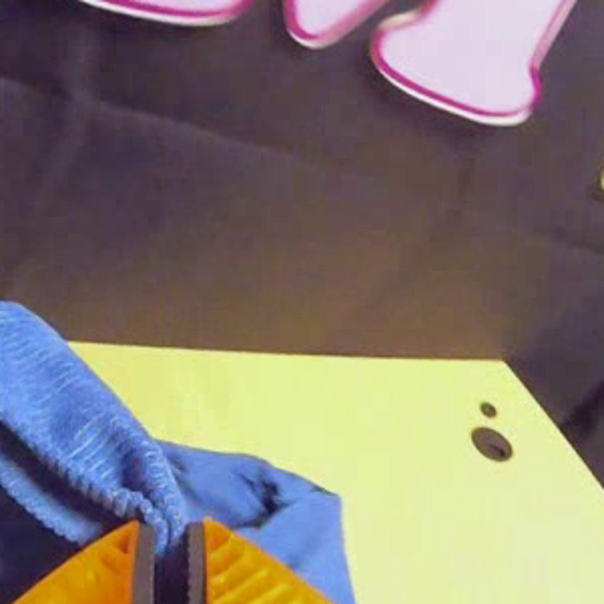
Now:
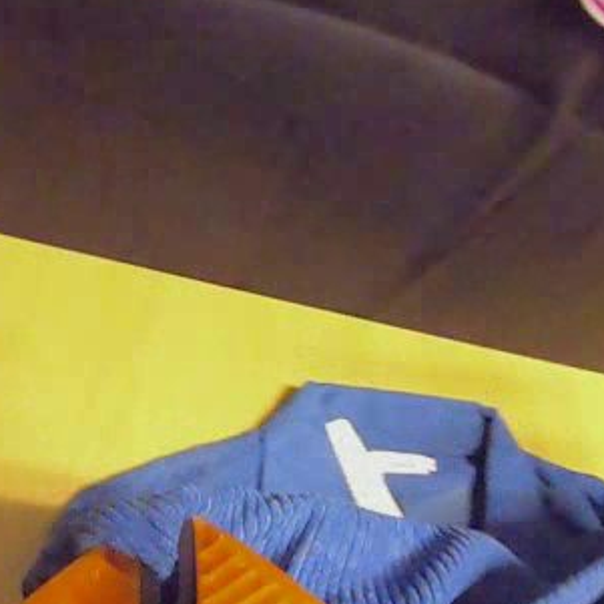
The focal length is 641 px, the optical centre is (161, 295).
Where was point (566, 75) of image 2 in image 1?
[69, 59]
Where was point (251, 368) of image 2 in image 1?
out of view
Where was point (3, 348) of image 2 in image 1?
out of view
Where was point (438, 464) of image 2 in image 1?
hidden
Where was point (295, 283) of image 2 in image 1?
out of view
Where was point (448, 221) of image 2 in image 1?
[7, 225]
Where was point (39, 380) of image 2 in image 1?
out of view
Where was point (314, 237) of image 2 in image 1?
out of view
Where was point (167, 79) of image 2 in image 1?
out of view
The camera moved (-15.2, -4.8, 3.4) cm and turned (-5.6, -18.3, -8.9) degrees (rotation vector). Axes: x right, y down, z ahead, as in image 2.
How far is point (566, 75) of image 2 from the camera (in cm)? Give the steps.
In image 1: (69, 59)
Lens distortion: too large to triangulate
Depth by eye ≈ 30.1 cm
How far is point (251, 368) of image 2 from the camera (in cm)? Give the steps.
In image 1: out of view, so can't triangulate
Depth by eye ≈ 47.8 cm
